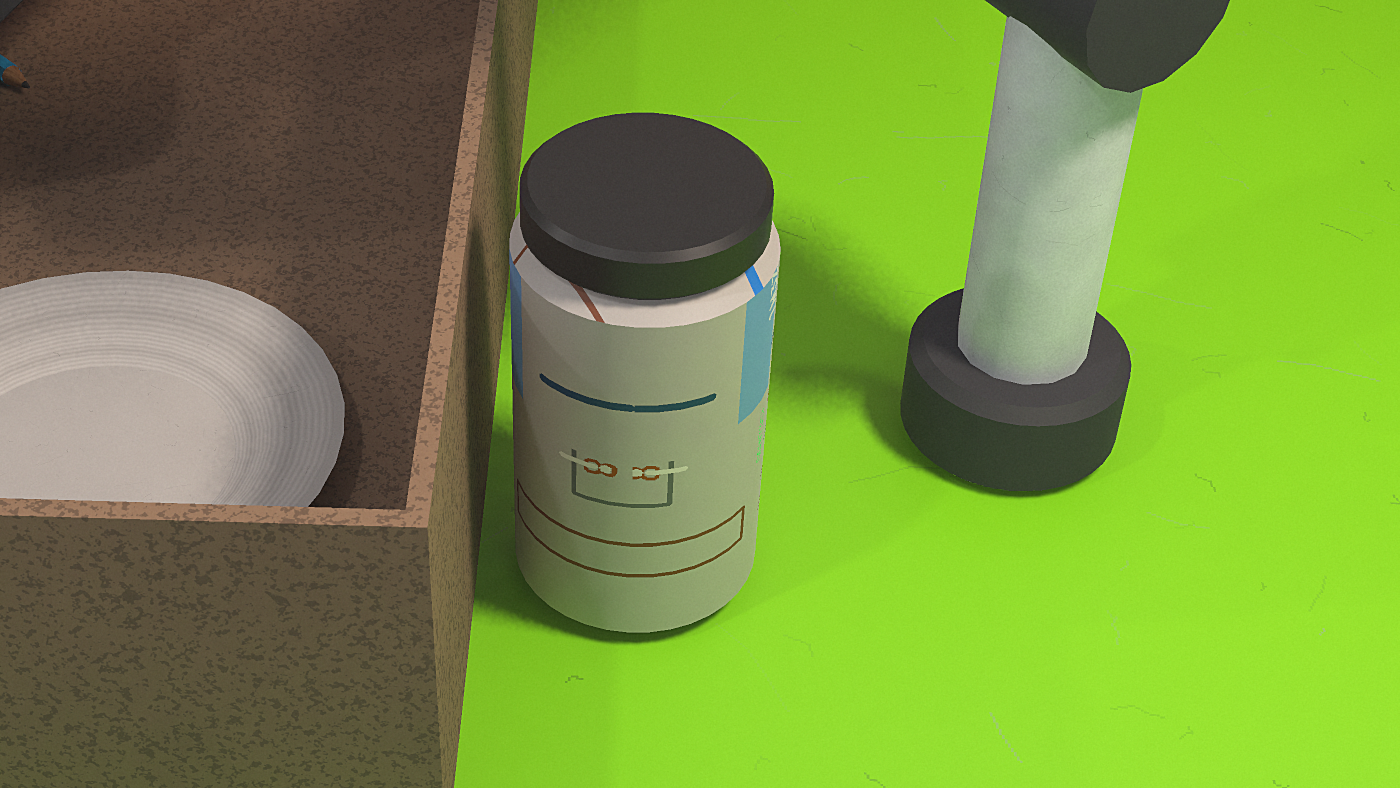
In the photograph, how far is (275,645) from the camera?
50.0 centimetres

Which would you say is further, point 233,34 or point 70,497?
point 233,34

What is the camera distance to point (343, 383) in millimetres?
687

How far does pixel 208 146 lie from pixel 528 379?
0.269 metres

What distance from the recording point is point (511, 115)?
0.726 metres

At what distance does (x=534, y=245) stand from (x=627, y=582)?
4.21 inches

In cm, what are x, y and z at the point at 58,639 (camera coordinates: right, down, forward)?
(-15.0, 5.7, 49.8)

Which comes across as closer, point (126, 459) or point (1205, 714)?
point (1205, 714)

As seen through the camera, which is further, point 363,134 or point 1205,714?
point 363,134

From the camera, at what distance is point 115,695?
511 mm

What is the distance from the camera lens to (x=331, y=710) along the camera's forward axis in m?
0.515

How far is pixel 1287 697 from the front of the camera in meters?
0.607

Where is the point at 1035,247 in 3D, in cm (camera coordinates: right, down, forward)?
(9.7, -4.2, 61.9)

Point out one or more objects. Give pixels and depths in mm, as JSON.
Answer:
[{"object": "jar", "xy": [640, 368], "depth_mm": 542}]

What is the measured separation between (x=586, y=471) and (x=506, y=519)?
3.34 inches

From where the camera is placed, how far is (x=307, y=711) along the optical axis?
0.515m

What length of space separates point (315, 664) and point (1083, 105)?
25.6 cm

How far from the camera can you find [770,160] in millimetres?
797
